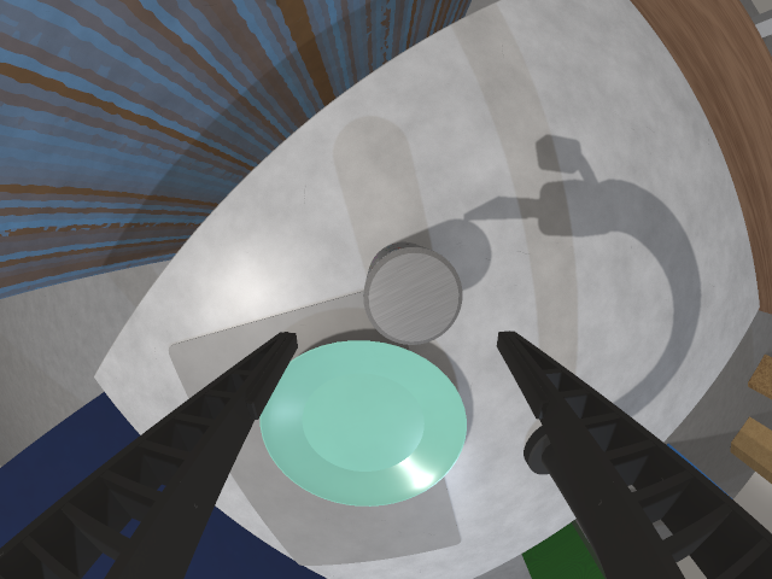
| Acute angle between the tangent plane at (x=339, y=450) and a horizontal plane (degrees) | 0 |
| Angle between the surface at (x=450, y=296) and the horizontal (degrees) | 0 |
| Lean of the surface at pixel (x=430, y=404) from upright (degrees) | 66 |
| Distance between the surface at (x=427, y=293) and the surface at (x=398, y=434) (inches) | 9 |
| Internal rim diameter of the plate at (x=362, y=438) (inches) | 10 |
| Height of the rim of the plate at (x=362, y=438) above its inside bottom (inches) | 1 |
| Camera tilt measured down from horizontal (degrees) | 79 |
